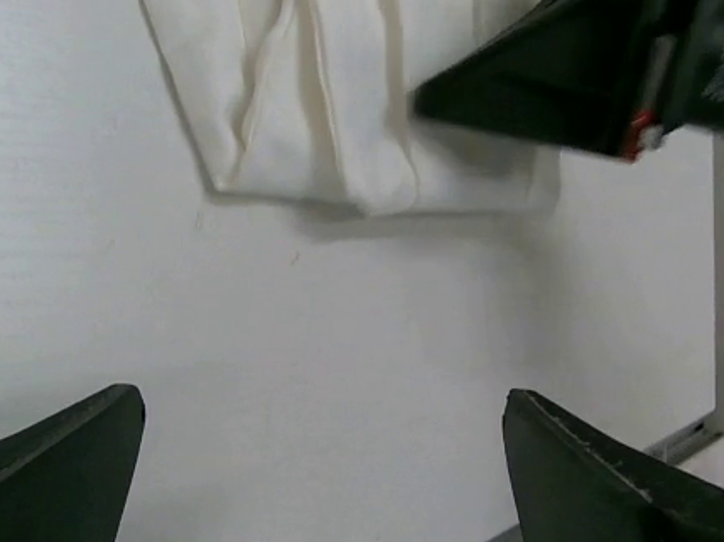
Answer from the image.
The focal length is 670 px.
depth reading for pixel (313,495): 30.5 cm.
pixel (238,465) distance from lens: 27.5 cm.
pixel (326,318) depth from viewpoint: 31.3 cm.
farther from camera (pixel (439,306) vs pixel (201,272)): Pixel (439,306).
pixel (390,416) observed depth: 34.6 cm.
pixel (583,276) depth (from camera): 50.6 cm.
